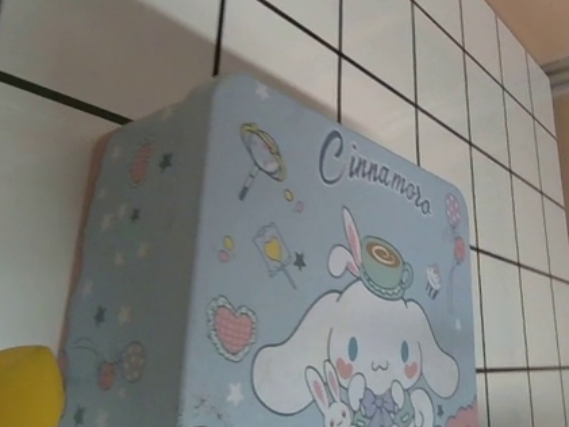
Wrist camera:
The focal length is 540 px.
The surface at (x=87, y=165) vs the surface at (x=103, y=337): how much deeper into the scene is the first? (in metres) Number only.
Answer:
0.036
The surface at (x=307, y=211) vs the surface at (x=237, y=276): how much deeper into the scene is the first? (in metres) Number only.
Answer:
0.026
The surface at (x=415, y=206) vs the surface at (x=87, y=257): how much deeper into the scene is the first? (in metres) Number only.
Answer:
0.045
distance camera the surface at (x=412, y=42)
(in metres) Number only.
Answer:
0.429
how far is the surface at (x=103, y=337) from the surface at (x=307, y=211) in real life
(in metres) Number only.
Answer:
0.076
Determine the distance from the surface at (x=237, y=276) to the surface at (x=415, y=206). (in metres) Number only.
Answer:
0.111
